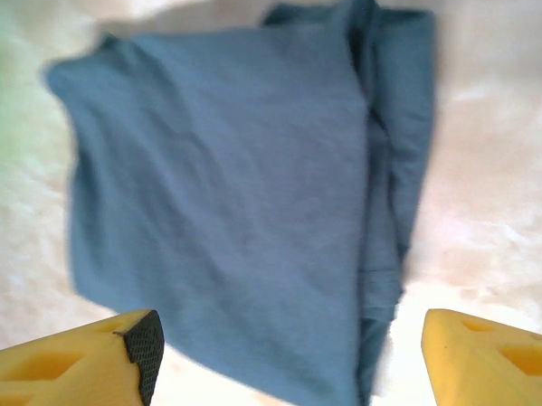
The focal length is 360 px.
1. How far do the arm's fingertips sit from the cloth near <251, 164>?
11.8 centimetres
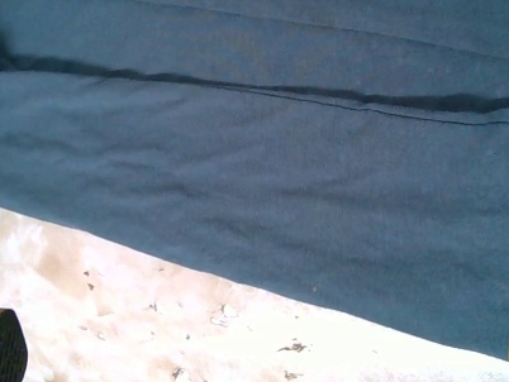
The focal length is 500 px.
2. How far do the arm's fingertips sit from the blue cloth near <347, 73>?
14.3 centimetres
